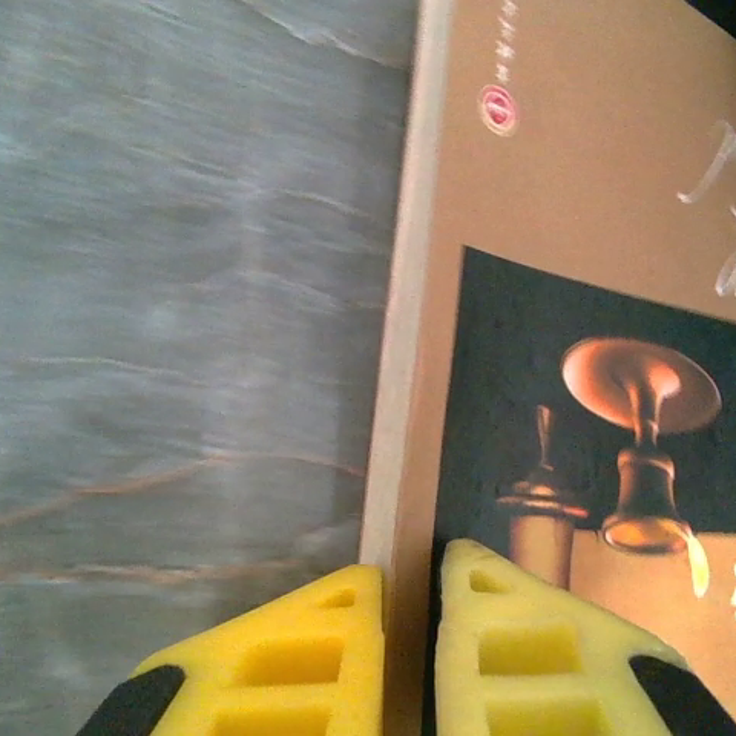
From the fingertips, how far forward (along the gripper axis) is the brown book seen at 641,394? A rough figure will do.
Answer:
approximately 4 cm
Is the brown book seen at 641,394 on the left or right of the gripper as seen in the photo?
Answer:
right
